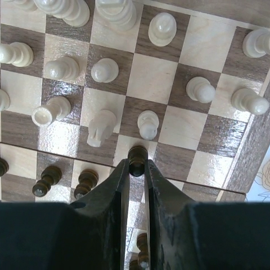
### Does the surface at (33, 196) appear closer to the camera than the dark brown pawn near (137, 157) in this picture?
no

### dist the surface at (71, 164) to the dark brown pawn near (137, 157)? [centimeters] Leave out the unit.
6.0

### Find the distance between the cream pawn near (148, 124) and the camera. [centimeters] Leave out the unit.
13.9

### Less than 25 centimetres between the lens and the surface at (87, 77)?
yes

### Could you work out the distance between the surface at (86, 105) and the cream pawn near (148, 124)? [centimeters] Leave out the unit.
5.3

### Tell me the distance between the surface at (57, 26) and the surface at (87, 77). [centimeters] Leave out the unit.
3.8

